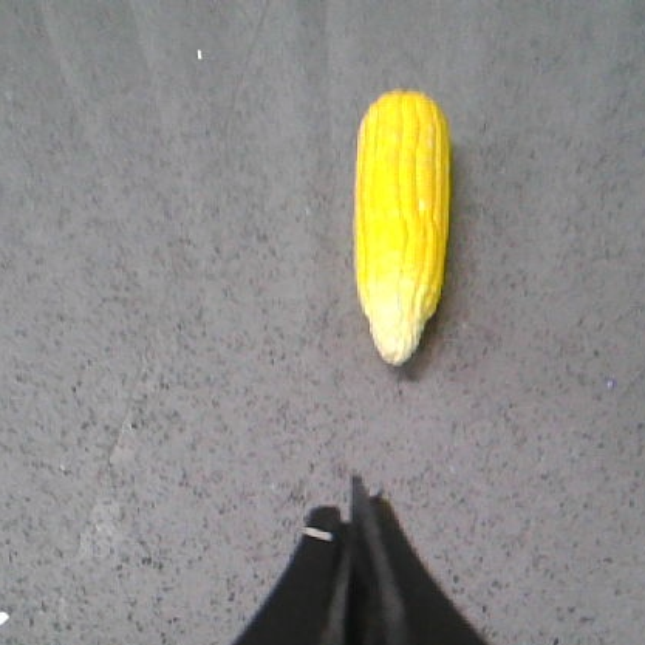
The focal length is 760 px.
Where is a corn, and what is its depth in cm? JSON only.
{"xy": [404, 150], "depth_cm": 39.2}
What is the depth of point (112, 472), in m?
0.327
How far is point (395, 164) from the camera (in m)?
0.386
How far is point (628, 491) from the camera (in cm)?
31.5
